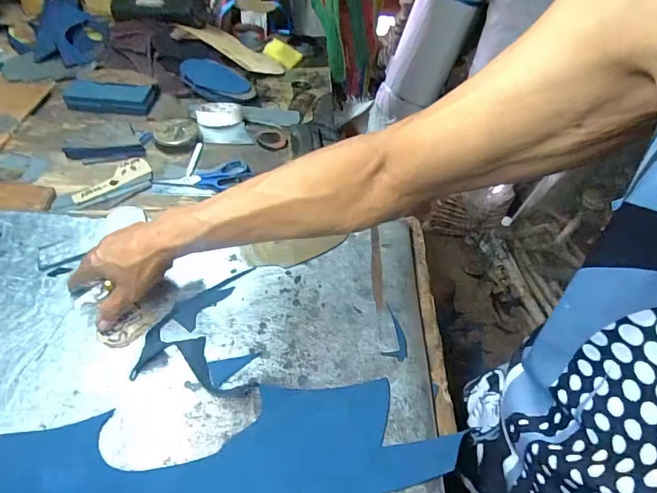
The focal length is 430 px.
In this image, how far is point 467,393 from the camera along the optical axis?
0.504m

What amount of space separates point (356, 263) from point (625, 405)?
342 mm

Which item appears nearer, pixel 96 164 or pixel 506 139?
pixel 506 139

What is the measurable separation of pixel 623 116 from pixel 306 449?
0.364m

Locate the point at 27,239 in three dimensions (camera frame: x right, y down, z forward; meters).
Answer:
(-0.393, -0.009, 0.556)

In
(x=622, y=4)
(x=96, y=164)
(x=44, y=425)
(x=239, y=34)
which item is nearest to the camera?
(x=622, y=4)

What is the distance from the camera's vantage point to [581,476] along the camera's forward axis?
0.252 metres

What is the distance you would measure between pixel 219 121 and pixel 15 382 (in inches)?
21.07

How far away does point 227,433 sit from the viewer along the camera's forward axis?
41.0cm

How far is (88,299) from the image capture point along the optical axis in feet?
1.544

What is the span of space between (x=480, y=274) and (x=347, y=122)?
938 millimetres

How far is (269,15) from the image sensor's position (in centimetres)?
107.7

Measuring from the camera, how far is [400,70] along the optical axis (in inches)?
81.31

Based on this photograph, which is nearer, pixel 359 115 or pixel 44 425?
pixel 44 425

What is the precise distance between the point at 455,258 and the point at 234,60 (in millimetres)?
1191

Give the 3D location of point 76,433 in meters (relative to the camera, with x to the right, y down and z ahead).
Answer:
(-0.236, 0.175, 0.398)

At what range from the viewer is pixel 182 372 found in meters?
0.447

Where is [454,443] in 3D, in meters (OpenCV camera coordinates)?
(0.119, 0.187, 0.403)

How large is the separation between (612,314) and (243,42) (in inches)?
40.52

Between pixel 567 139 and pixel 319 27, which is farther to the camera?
pixel 319 27

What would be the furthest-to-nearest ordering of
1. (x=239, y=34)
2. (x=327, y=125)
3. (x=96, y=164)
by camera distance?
(x=239, y=34) > (x=327, y=125) > (x=96, y=164)

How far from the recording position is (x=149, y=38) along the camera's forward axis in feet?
2.857

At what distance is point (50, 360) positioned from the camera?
17.74 inches
